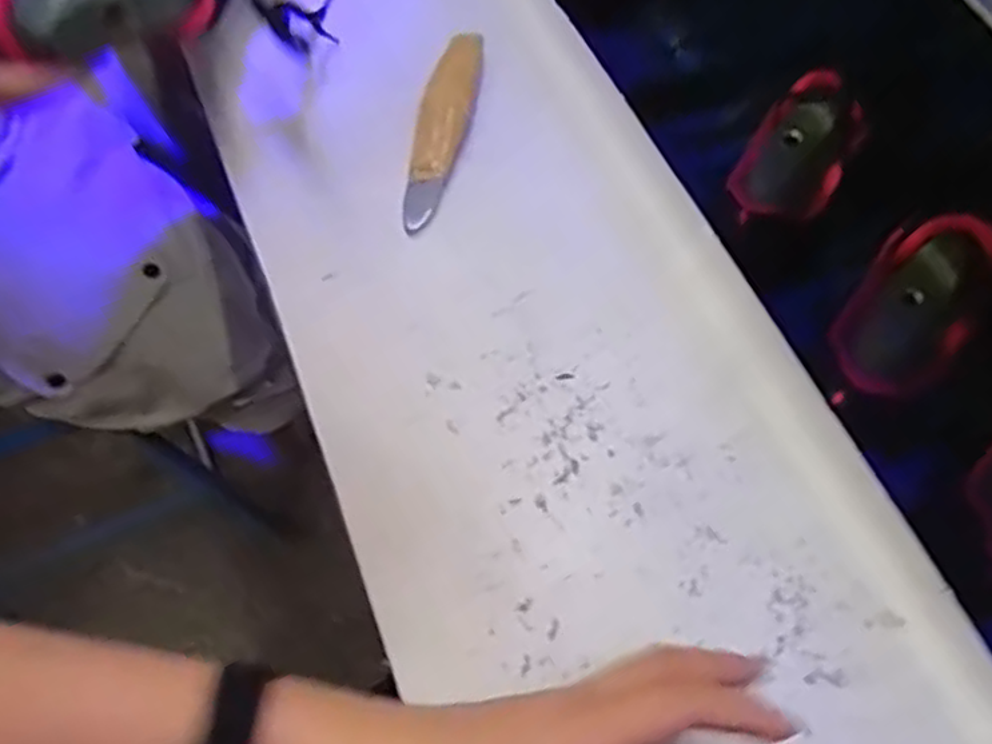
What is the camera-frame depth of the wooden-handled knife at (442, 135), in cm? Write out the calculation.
Opposite edges: (475, 33), (408, 236)
True size across the line of sight ~ 14.0 cm
Size in the image = sqrt((475 - 408)**2 + (236 - 33)**2) = 214 px
Focal length ~ 860 px
Depth = focal length * true size / size in the image = 860 * 14.0 / 214 = 56.3 cm
